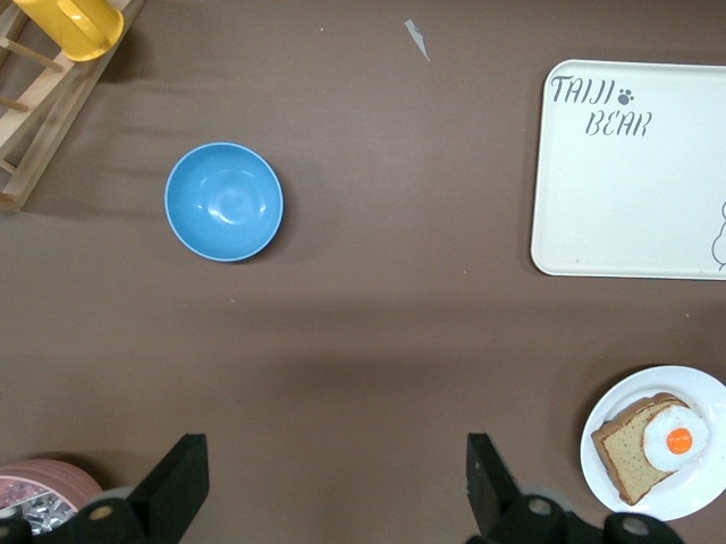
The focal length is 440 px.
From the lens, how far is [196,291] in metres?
0.569

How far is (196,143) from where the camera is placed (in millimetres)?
544

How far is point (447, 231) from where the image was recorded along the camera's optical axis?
22.31 inches

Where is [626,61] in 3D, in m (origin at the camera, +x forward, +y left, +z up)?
(0.542, -0.324, 0.269)

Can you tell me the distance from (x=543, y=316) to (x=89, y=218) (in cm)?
60.3

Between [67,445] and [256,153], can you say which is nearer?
[256,153]

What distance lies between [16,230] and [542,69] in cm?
69.3

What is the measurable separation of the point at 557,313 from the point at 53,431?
698 mm

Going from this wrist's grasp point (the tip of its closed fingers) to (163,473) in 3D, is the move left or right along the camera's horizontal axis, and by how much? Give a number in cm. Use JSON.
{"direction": "left", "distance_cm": 4.6}

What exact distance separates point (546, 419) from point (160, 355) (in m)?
0.531

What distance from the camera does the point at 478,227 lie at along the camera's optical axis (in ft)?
1.860

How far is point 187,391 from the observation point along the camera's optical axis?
23.09 inches

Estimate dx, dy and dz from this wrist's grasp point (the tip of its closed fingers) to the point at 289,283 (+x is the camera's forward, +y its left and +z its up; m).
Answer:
(0.406, 0.089, 0.053)

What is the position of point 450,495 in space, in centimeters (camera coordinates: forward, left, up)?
(61.6, -11.9, -30.9)

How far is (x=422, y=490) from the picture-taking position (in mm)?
614

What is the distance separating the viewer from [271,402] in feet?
1.940

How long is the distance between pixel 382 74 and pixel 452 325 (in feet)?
1.087

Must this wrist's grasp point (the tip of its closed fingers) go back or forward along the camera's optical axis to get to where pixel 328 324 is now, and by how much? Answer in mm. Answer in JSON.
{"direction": "forward", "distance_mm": 415}

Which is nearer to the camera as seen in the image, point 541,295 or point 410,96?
point 410,96

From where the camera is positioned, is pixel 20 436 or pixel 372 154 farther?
pixel 20 436

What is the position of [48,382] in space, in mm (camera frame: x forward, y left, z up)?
(580, 424, -141)

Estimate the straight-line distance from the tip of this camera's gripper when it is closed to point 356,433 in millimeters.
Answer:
462

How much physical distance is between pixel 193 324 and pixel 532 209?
1.530 ft

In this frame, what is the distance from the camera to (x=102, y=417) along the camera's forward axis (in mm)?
588

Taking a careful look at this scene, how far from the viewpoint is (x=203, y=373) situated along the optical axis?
0.584 meters
